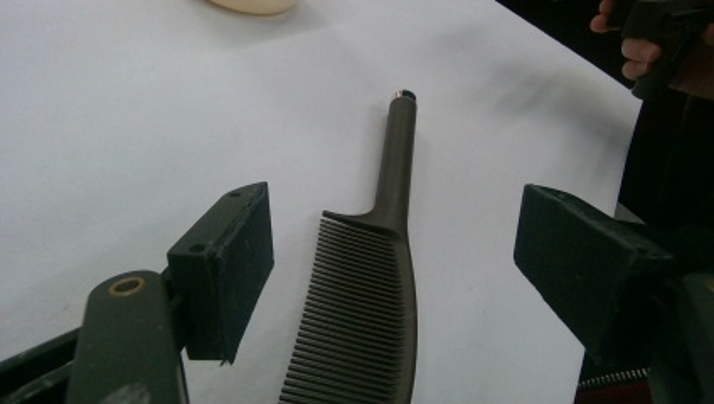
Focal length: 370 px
Give a pixel on a comb, and its distance along the optical axis in cm. (x=371, y=310), 16 centimetres
If I drew a straight line from pixel (x=335, y=369) to pixel (x=93, y=207), how long would it be? A rough figure will do. About 12 centimetres apart.
